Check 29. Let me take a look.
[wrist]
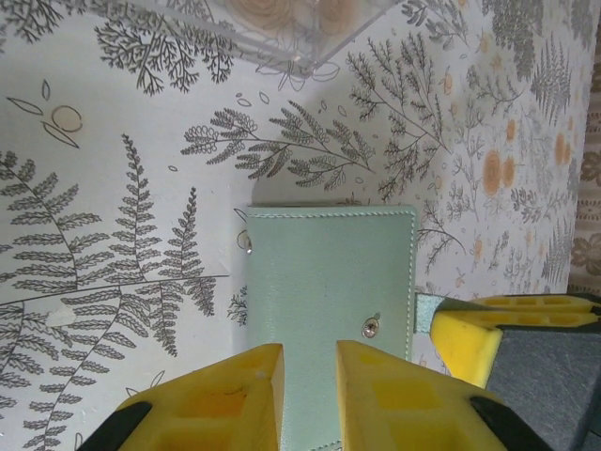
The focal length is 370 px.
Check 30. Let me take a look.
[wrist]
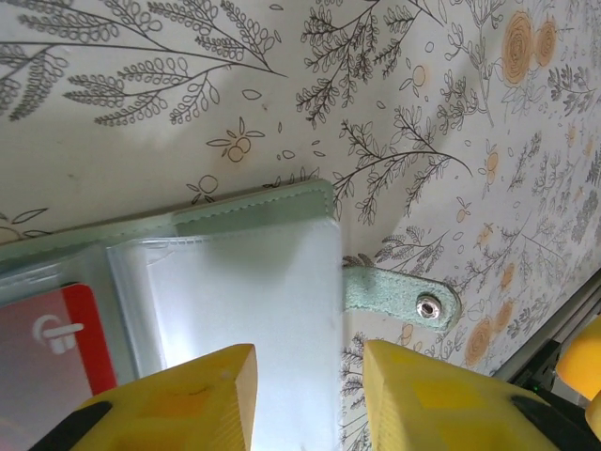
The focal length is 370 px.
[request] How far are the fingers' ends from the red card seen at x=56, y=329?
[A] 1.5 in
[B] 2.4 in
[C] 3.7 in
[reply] B
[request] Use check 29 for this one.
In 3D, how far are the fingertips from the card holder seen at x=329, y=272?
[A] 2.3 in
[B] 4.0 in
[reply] A
